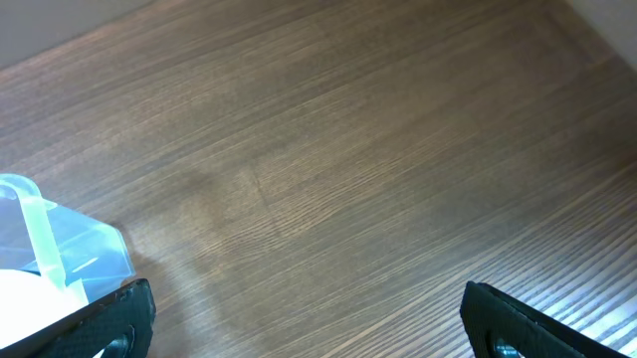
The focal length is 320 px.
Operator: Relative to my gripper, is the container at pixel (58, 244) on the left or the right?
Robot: left
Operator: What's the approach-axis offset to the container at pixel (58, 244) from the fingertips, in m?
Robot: about 0.130 meters
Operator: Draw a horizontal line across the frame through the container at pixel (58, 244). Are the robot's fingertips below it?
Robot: yes
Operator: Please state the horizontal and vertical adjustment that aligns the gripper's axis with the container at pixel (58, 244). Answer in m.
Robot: left: 0.200 meters, then down: 0.078 meters
